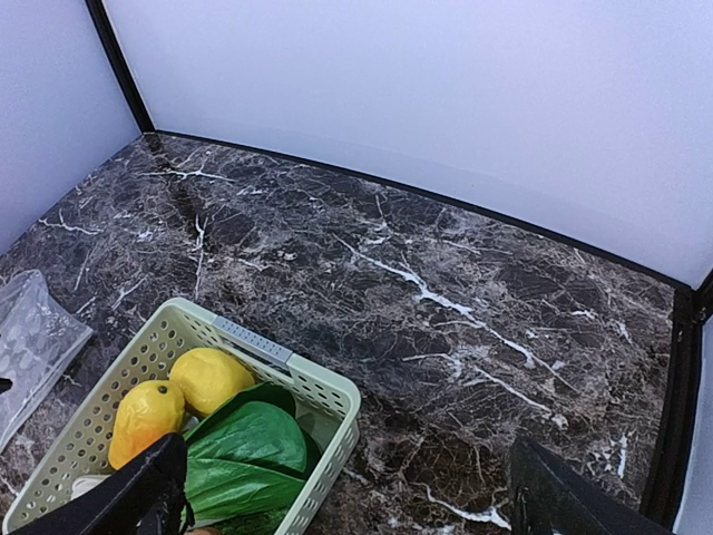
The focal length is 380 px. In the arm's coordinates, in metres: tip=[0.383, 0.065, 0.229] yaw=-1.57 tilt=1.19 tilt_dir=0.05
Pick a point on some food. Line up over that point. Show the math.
Food: at (152, 411)
Spot straight below the gripper: (383, 520)
Gap right in the image ~ -0.171 m
Gap up in the image ~ 0.065 m
Image right, in the arm's axes = (cos(yaw), sin(yaw)) = (cos(-1.57), sin(-1.57)) = (0.001, -1.000)
Image up, in the arm's axes = (-sin(yaw), cos(yaw)) = (1.000, 0.001)
Move = gap right * image right + gap up * image up = -0.171 * (0.001, -1.000) + 0.065 * (1.000, 0.001) = (0.065, 0.171) m
New position = tip + move = (0.383, 0.065) + (0.065, 0.171) = (0.448, 0.236) m
Distance to move = sqrt(0.065**2 + 0.171**2) = 0.183 m
Lined up before the move (within 0.02 m)? 0.183 >= 0.02, so no
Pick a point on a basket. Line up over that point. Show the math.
Basket: at (328, 398)
Spot straight below the gripper: (383, 520)
Gap right in the image ~ -0.036 m
Gap up in the image ~ 0.090 m
Image right, in the arm's axes = (cos(yaw), sin(yaw)) = (cos(-1.57), sin(-1.57)) = (0.001, -1.000)
Image up, in the arm's axes = (-sin(yaw), cos(yaw)) = (1.000, 0.001)
Move = gap right * image right + gap up * image up = -0.036 * (0.001, -1.000) + 0.090 * (1.000, 0.001) = (0.090, 0.036) m
New position = tip + move = (0.383, 0.065) + (0.090, 0.036) = (0.473, 0.101) m
Distance to move = sqrt(0.090**2 + 0.036**2) = 0.097 m
Lined up before the move (within 0.02 m)? 0.097 >= 0.02, so no
